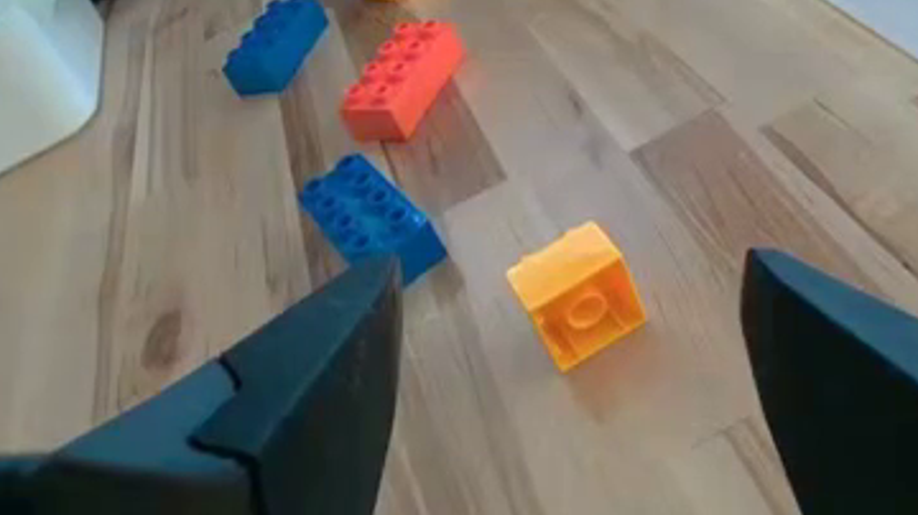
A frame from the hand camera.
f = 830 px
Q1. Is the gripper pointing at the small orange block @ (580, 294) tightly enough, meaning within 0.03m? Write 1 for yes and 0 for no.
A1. 0

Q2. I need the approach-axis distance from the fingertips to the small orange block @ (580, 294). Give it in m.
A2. 0.116m.

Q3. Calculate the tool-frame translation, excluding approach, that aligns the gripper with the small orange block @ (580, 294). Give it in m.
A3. 0.012m to the right; 0.073m down.

